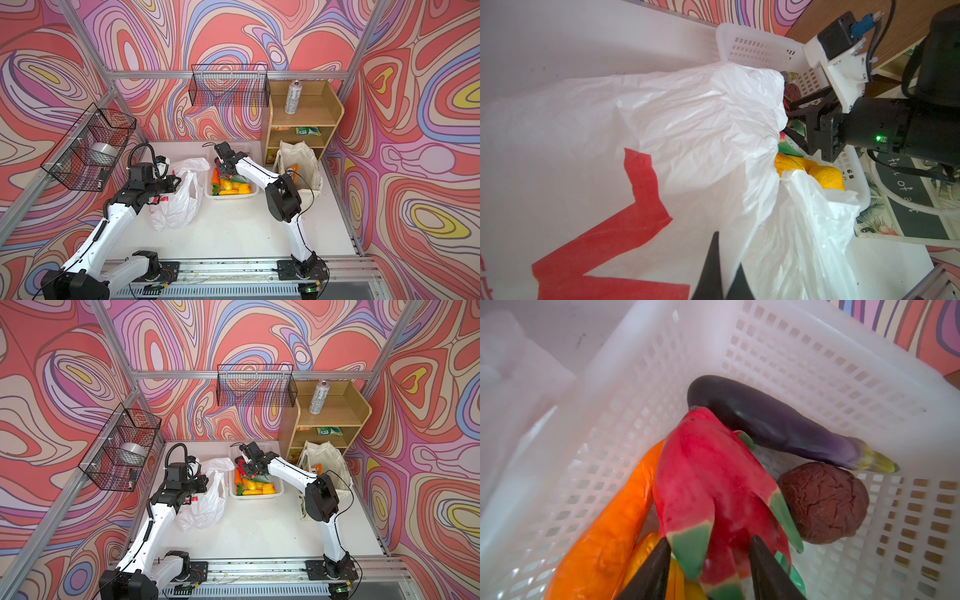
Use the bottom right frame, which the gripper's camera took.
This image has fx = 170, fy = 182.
### Gripper needs to go left or right to reach the purple eggplant seen at (773, 421)?
Right

### In the picture from the camera on the wrist, what's the up/down difference between the purple eggplant seen at (773, 421) and the gripper's direction line in centimetres? Round it.
Up: 4 cm

### Say the move that gets the fingers lined up with the pink dragon fruit seen at (703, 481). Use centimetres. Round it.
Left: 0 cm, then up: 3 cm

### Tell me which way, left or right, the TCP should go for the wrinkled brown ball seen at (822, 502).
Right

### Going 2.7 cm along the direction the fingers point: short of the wrinkled brown ball seen at (822, 502) still? (yes/no)
Yes

### Forward distance along the gripper's axis, fingertips to the pink dragon fruit seen at (703, 481) in centimetres? Round it.
1 cm

